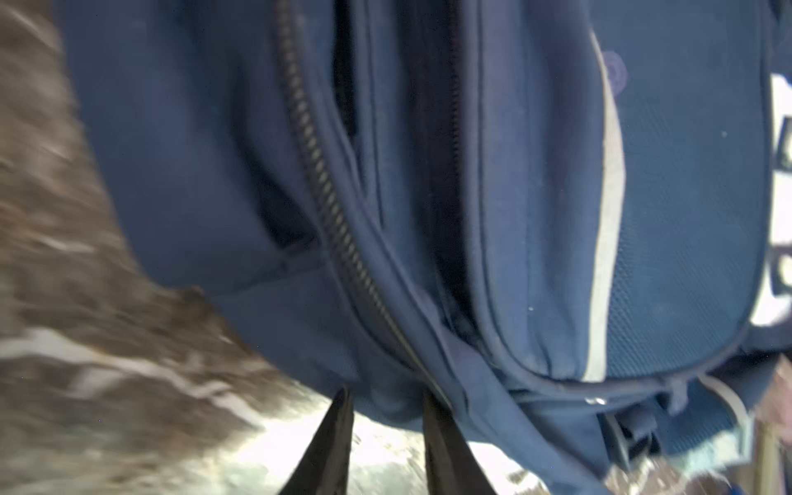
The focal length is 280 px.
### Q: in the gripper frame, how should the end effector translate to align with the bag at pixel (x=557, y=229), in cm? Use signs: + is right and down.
(4.8, -5.8)

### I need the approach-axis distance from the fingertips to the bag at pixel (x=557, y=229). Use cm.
0.8

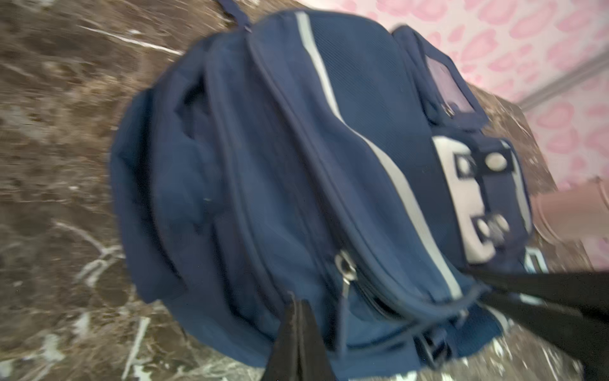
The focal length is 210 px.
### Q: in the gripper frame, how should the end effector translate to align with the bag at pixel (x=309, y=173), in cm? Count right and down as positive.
(0.9, -4.3)

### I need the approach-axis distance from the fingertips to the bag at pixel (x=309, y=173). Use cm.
4.8

